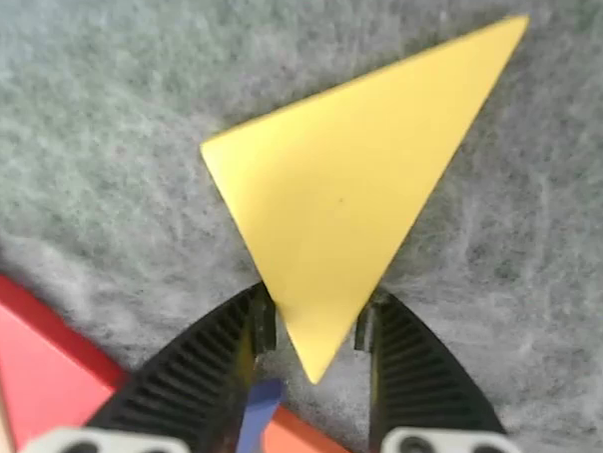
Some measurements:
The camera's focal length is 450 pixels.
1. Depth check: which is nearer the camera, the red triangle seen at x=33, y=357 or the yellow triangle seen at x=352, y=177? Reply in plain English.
Comparing the red triangle seen at x=33, y=357 with the yellow triangle seen at x=352, y=177, the nearer to the camera is the yellow triangle.
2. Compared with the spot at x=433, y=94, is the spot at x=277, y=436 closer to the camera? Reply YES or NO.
NO
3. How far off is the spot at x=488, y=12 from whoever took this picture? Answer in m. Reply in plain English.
In this image, the depth of the spot at x=488, y=12 is roughly 0.090 metres.
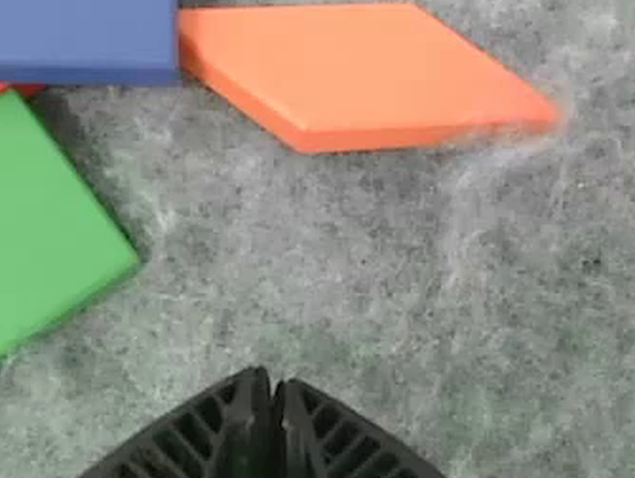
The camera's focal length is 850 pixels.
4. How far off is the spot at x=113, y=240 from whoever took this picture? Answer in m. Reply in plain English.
In this image, the depth of the spot at x=113, y=240 is roughly 0.135 metres.
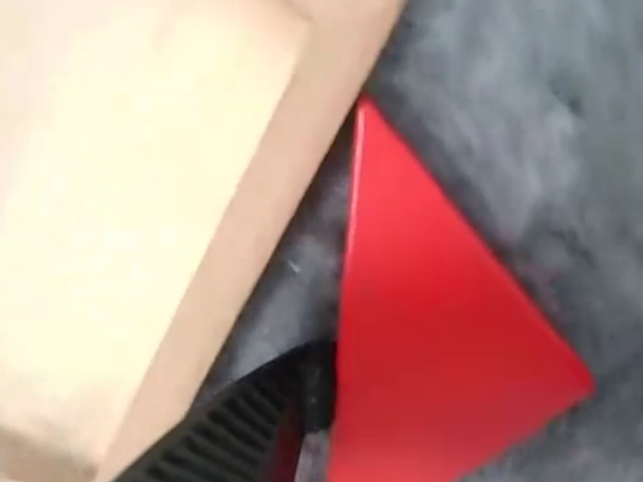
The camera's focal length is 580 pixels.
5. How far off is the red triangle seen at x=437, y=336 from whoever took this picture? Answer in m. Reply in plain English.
In this image, the depth of the red triangle seen at x=437, y=336 is roughly 0.105 metres.
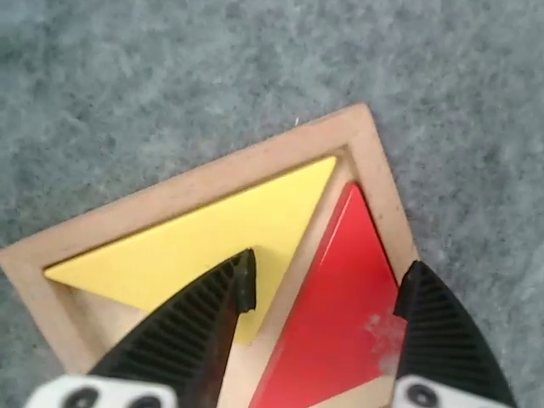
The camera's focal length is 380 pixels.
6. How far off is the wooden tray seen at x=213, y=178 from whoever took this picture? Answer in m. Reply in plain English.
In this image, the depth of the wooden tray seen at x=213, y=178 is roughly 0.121 metres.
